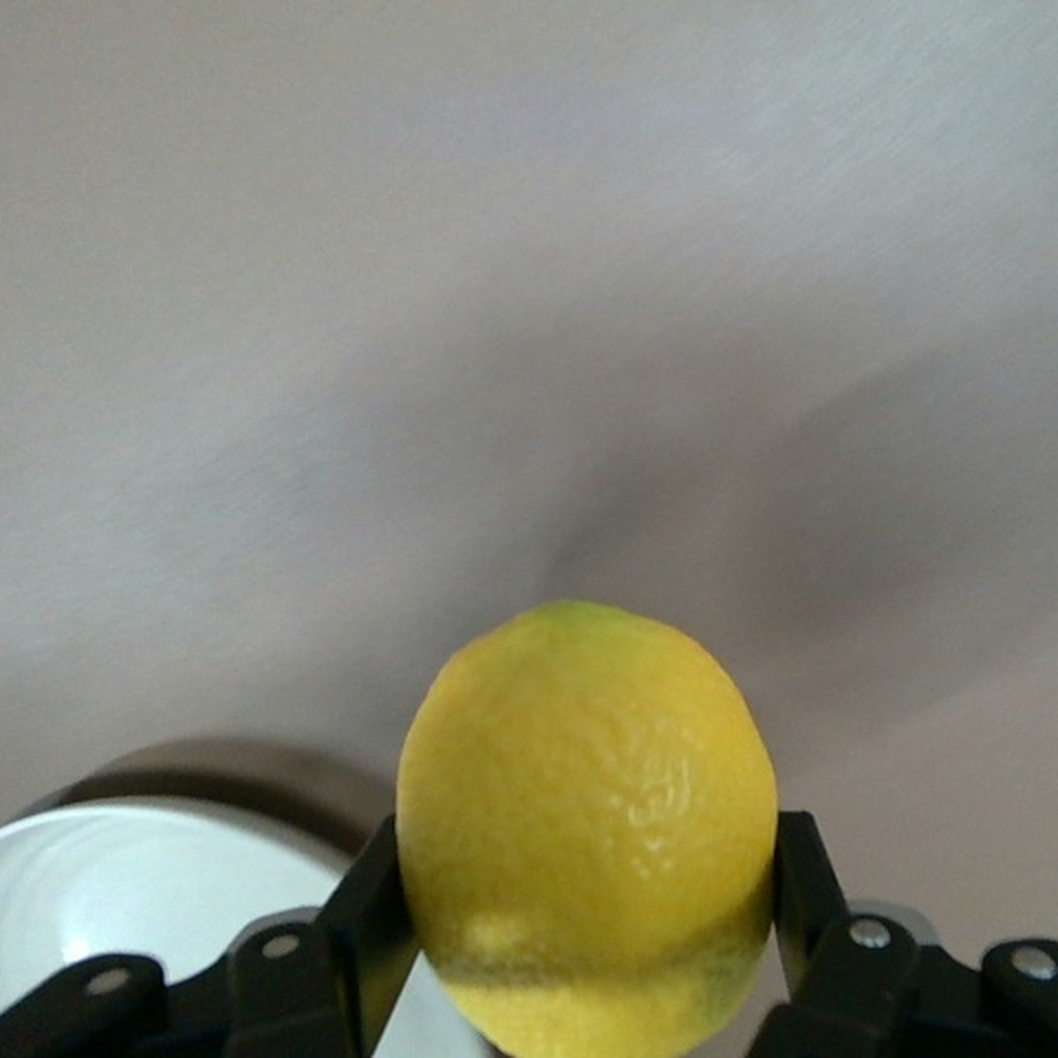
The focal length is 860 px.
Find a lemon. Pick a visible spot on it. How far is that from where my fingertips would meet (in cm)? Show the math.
Where the fingertips would meet: pixel (599, 843), depth ≈ 16.4 cm
Lemon: pixel (589, 792), depth ≈ 12.9 cm
Ahead = object depth - fingertip depth = 12.9 - 16.4 = -3.5 cm
Right of the fingertips ≈ 0.1 cm
Down from the fingertips ≈ -2.0 cm
Total distance = sqrt(ahead^2 + right^2 + down^2) = sqrt((-3.5)^2 + 0.1^2 + (-2.0)^2) = 4.0 cm
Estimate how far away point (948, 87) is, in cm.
18.5
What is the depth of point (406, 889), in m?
0.135
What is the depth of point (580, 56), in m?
0.192
